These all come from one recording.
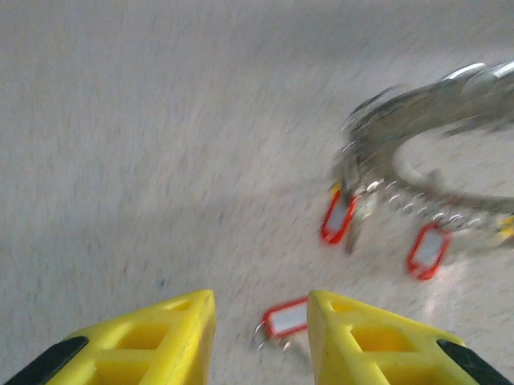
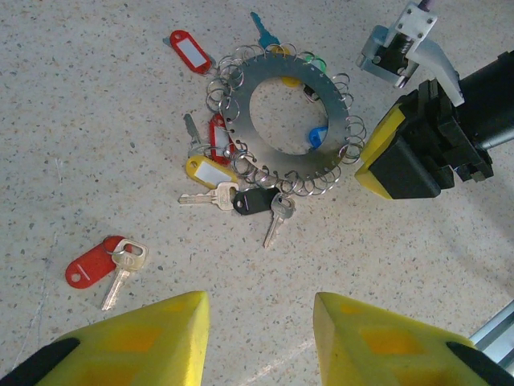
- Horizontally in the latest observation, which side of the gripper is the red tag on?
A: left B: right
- A
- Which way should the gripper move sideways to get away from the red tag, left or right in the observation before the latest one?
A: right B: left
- B
